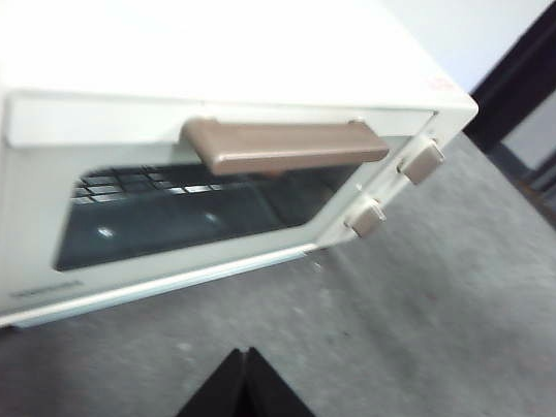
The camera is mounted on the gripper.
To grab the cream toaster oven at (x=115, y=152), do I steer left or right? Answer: left
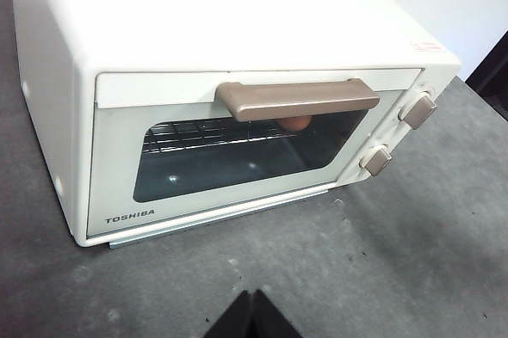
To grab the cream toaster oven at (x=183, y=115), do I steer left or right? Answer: left
